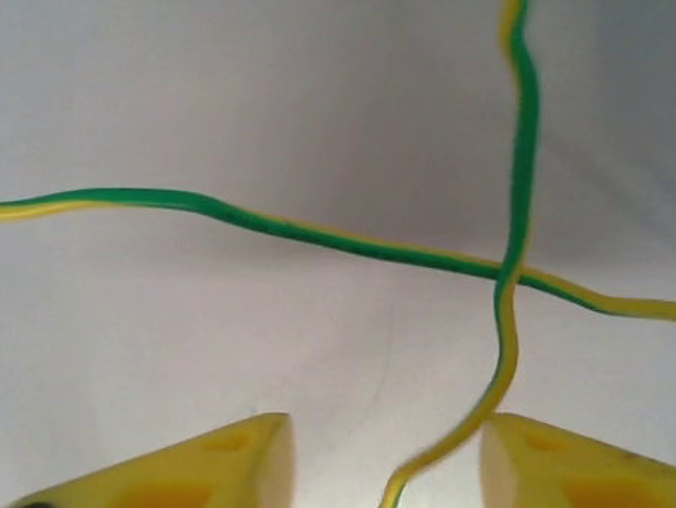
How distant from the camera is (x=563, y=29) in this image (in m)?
0.112

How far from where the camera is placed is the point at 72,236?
136 millimetres

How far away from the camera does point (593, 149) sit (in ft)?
0.377

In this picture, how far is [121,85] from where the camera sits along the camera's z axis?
0.128 meters

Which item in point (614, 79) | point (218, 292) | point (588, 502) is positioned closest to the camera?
point (588, 502)

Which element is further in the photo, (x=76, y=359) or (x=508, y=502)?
(x=76, y=359)

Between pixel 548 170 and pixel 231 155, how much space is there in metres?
0.067

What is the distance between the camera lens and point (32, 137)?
13.3 cm

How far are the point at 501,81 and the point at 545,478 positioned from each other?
7.8 cm

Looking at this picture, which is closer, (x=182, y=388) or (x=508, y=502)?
(x=508, y=502)

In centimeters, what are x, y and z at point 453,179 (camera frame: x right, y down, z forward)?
(2.4, -1.6, 12.1)

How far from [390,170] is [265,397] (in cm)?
5.8

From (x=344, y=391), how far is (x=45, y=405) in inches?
2.80

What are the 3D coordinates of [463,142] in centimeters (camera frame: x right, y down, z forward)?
(2.6, -2.3, 11.9)

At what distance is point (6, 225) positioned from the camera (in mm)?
138

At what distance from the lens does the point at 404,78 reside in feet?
0.389

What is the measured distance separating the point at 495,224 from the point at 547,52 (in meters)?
0.036

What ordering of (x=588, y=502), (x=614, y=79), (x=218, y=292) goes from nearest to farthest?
(x=588, y=502), (x=614, y=79), (x=218, y=292)

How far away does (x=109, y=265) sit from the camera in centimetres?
13.6

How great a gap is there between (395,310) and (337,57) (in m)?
0.055

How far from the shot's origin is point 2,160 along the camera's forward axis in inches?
5.33

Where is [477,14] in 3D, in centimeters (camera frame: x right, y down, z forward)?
(2.8, -4.9, 11.4)
